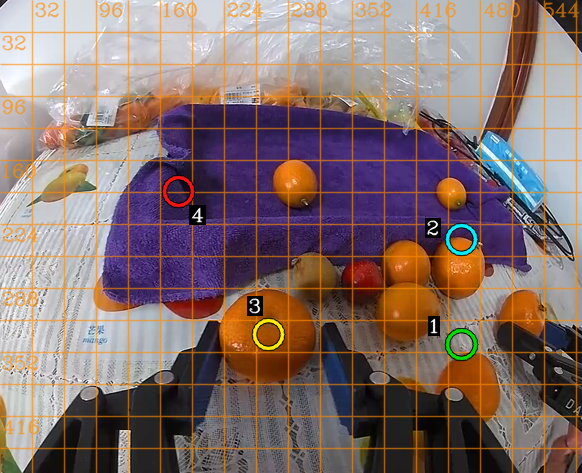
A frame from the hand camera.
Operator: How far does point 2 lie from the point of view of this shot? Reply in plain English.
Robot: Roughly 0.153 m.
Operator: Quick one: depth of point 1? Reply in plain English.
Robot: Roughly 0.134 m.
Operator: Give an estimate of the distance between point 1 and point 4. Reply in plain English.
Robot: That's roughly 0.205 m.
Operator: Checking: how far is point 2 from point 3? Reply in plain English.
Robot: Around 0.146 m.
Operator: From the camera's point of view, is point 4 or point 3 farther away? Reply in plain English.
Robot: Point 4, by depth.
